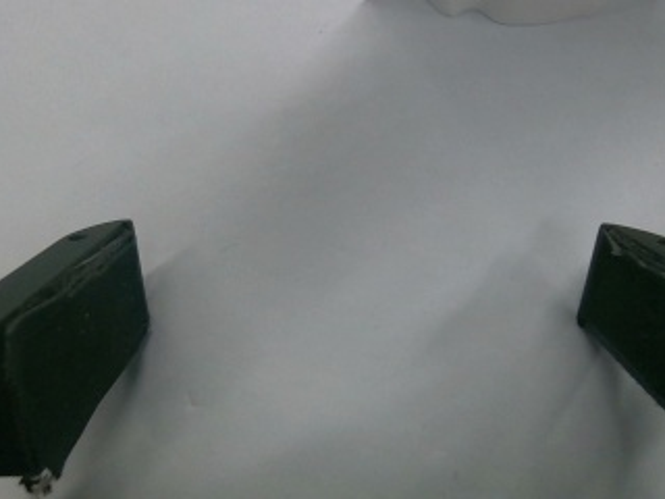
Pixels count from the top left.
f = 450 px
[request] How far back from the lens is the point at 5,154?
A) 7.8 centimetres
B) 5.5 centimetres
C) 11.1 centimetres
[reply] C)
[request] closer to camera: the point at 605,156 or the point at 400,402?
A) the point at 605,156
B) the point at 400,402
[reply] B)
[request] The point at 628,379 and the point at 294,177: distance?
A) 14.6 centimetres
B) 4.8 centimetres
C) 8.3 centimetres
[reply] C)
[request] Check whether the distance from the camera to the point at 294,177 exceeds 20 centimetres.
A) Yes
B) No
[reply] B)
[request] Depth estimate for the point at 273,206, please.
A) 5.4 centimetres
B) 21.5 centimetres
C) 43.2 centimetres
D) 10.7 centimetres
[reply] D)
[request] Where along the depth axis is the point at 628,379, counting from the camera?
A) 26.5 centimetres
B) 5.1 centimetres
C) 8.8 centimetres
D) 15.3 centimetres
[reply] C)
[request] Tell me how far into the scene the point at 560,425 sits, measured from the camera.
A) 13.9 centimetres
B) 9.0 centimetres
C) 21.5 centimetres
[reply] B)
